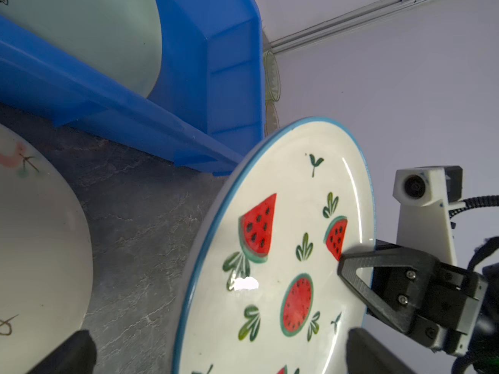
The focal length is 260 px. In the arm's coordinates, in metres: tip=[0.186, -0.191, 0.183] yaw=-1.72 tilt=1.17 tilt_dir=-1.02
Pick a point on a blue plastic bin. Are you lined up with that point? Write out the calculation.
Blue plastic bin: pixel (195, 99)
Going straight down, the gripper lands at: (185, 342)
Gap right in the image ≈ 0.219 m
Gap up in the image ≈ 0.242 m
Image right, in the arm's axes = (cos(yaw), sin(yaw)) = (cos(-1.72), sin(-1.72)) = (-0.149, -0.989)
Image up, in the arm's axes = (-sin(yaw), cos(yaw)) = (0.989, -0.149)
Move = gap right × image right + gap up × image up = 0.219 × (-0.149, -0.989) + 0.242 × (0.989, -0.149) = (0.207, -0.253) m
Goal = tip + move = (0.186, -0.191) + (0.207, -0.253) = (0.393, -0.444) m
Distance to move = √(0.207² + (-0.253)²) = 0.327 m
Lined up (within 0.02 m)? 0.327 ≥ 0.02, so no
